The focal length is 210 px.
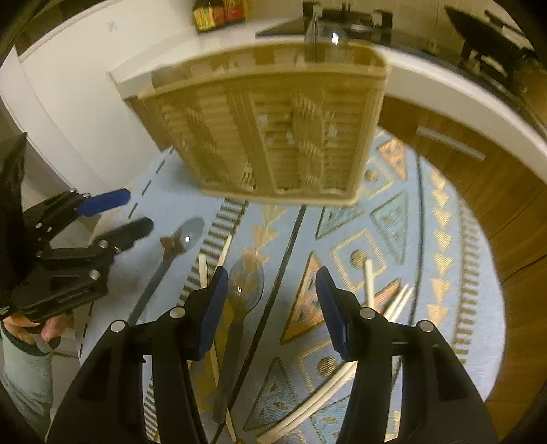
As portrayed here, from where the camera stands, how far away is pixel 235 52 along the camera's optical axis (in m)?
0.14

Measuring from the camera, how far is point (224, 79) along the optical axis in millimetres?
102

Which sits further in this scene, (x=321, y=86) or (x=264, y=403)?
(x=264, y=403)

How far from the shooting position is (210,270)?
199 mm

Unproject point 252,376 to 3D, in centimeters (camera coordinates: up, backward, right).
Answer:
(-13.4, -14.6, -1.8)

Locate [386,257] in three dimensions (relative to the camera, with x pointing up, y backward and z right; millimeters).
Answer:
(-33, -176, 106)

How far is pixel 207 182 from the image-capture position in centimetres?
22.5

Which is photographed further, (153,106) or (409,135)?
(409,135)

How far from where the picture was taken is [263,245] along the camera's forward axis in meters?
0.20

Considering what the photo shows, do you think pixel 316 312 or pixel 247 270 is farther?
pixel 247 270

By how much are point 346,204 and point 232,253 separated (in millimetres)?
125

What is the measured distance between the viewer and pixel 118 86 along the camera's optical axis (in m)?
0.32

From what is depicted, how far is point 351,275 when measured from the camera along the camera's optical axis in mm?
175

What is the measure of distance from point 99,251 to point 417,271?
0.871 feet

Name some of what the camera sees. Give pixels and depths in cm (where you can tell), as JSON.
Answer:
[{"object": "caddy", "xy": [269, 136], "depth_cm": 14.3}, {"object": "rug", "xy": [444, 273], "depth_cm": 15.5}, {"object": "spoon", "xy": [312, 37]}]

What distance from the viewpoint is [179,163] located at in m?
0.28

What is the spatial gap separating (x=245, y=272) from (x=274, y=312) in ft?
0.15

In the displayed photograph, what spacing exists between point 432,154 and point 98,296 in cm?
44.4
